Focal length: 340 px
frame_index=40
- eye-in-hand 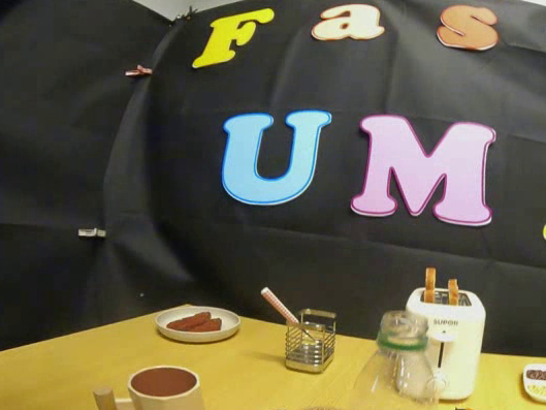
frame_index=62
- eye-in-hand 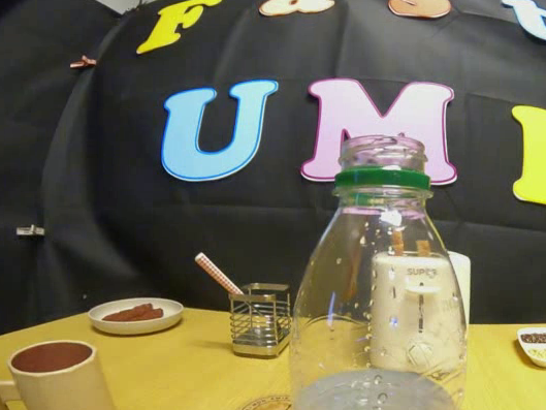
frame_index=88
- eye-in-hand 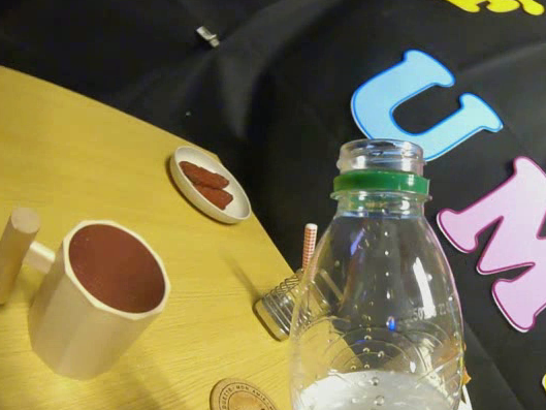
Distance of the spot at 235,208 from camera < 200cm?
Yes

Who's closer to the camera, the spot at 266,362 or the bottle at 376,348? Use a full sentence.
Of the spot at 266,362 and the bottle at 376,348, nearest the camera position is the bottle at 376,348.

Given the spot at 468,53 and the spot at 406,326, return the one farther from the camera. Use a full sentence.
Checking the spot at 468,53 against the spot at 406,326, the farther from the camera turns out to be the spot at 468,53.

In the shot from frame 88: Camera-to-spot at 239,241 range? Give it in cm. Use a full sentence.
The spot at 239,241 has a depth from the camera of 64.3cm.

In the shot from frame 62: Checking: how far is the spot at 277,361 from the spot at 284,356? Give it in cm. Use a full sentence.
A straight line from the spot at 277,361 to the spot at 284,356 would be 2.3cm long.

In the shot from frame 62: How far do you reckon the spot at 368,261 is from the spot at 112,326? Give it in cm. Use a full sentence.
A straight line from the spot at 368,261 to the spot at 112,326 would be 58.4cm long.

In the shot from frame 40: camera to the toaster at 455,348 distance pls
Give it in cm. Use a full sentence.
Measured from the camera, the toaster at 455,348 is 35.5cm away.

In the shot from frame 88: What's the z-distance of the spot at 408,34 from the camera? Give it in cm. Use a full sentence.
The spot at 408,34 is at a depth of 78.9cm.

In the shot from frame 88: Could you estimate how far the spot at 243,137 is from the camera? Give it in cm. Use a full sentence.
The camera sees the spot at 243,137 at a depth of 92.4cm.

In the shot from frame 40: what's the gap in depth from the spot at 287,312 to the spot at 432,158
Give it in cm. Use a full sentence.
How much farther the spot at 432,158 is than the spot at 287,312 from the camera: 21.8cm.

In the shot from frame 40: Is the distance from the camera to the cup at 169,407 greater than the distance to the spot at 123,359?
No

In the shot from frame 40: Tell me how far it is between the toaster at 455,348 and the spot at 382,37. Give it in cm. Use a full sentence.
Taking depth into account, the toaster at 455,348 and the spot at 382,37 are 99.1cm apart.

